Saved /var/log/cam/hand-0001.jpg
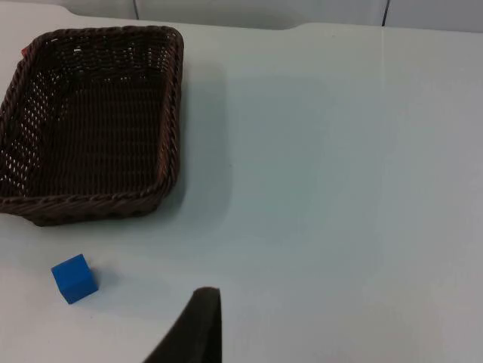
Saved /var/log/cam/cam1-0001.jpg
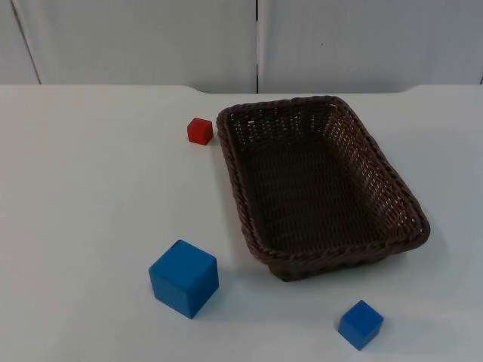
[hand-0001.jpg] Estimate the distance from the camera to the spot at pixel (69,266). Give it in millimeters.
412 millimetres
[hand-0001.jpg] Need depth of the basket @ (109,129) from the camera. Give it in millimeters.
569 millimetres
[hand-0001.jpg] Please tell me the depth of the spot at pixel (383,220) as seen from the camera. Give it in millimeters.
477 millimetres
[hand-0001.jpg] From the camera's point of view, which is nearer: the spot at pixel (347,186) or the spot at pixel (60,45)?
the spot at pixel (347,186)
